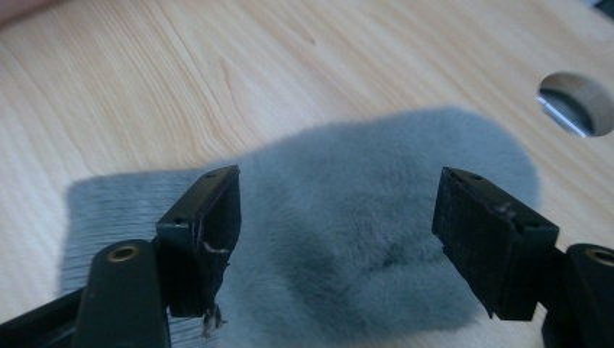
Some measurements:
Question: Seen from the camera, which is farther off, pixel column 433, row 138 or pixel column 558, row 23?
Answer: From the camera's viewpoint, the farther of pixel column 433, row 138 and pixel column 558, row 23 is pixel column 558, row 23.

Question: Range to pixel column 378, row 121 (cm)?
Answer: Pixel column 378, row 121 is at a depth of 19.0 cm.

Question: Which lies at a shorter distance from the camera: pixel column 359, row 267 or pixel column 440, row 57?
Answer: Between pixel column 359, row 267 and pixel column 440, row 57, the one more in the foreground is pixel column 359, row 267.

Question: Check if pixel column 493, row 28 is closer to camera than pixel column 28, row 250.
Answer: no

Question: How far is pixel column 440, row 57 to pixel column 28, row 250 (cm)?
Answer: A straight line from pixel column 440, row 57 to pixel column 28, row 250 would be 26.5 cm long.

